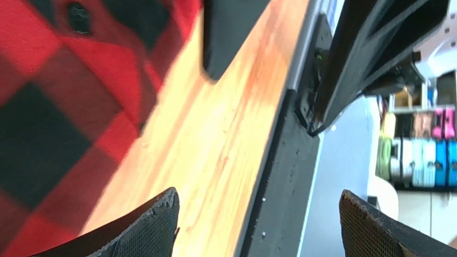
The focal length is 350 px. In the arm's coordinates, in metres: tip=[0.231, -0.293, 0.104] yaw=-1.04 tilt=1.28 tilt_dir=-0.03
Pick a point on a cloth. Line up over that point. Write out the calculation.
Cloth: at (52, 36)
Where the gripper would land: (107, 192)
Gap right in the picture ≈ -0.046 m
Gap up in the picture ≈ 0.071 m
Picture right, in the arm's axes = (cos(yaw), sin(yaw)) = (cos(-1.04), sin(-1.04)) = (0.506, -0.862)
Picture up, in the arm's axes = (-sin(yaw), cos(yaw)) = (0.862, 0.506)
Move = gap right · picture right + gap up · picture up = -0.046 · (0.506, -0.862) + 0.071 · (0.862, 0.506) = (0.038, 0.076) m
New position = tip + move = (0.231, -0.293) + (0.038, 0.076) = (0.269, -0.217) m
Length of the move = √(0.038² + 0.076²) = 0.085 m
Lined up before moving (within 0.02 m)? 0.085 ≥ 0.02, so no
